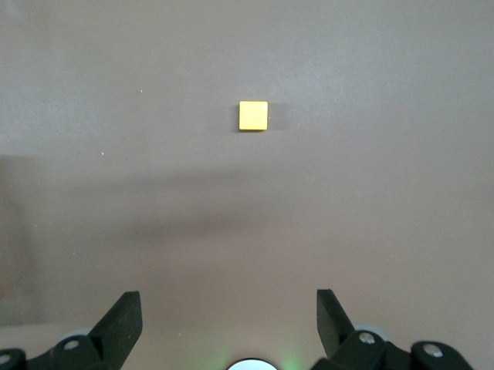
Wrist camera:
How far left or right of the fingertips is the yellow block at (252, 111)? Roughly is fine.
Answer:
Right by 2 centimetres.
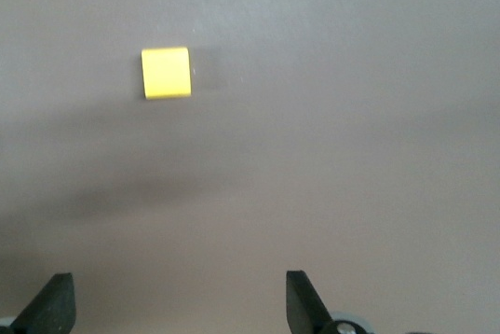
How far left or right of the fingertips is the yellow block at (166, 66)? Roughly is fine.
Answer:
Left by 3 centimetres.
